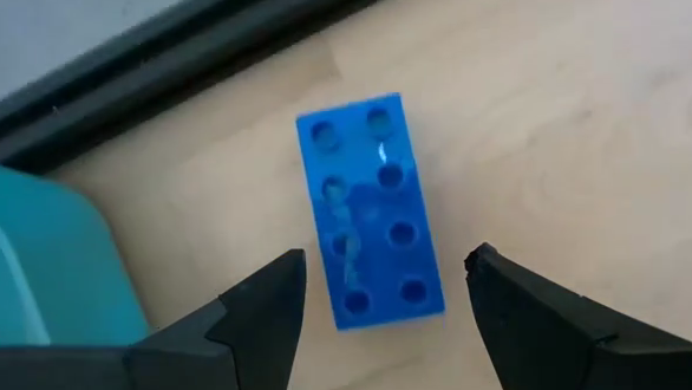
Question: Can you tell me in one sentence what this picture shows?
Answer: A blue rectangular plastic block with two rows of four round marks lies on a pale wood-look surface between my dark gripper fingers, with a teal object at the left edge and a dark strip across the top-left corner.

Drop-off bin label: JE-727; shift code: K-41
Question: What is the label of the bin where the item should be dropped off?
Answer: The drop-off bin label is JE-727.

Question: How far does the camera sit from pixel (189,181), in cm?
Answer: roughly 14.2 centimeters

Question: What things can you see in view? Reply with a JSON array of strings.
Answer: ["blue plastic block", "two black gripper fingers", "teal object", "dark strip", "light wood-look surface"]

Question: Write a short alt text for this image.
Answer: A blue plastic block on a light wooden-looking surface between two black gripper fingers.

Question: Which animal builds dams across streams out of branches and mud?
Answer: The beaver.

